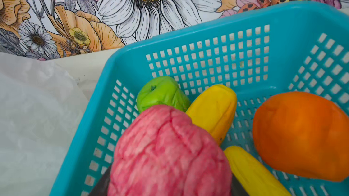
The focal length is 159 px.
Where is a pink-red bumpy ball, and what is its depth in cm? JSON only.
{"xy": [167, 155], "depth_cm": 6.5}
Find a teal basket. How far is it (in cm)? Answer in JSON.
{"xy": [206, 55], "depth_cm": 22.3}
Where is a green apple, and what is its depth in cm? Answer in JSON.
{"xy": [159, 94], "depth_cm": 19.2}
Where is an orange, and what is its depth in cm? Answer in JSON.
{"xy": [302, 136], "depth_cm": 12.7}
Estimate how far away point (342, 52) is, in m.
0.146
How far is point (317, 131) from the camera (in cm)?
12.5
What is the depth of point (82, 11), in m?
0.444
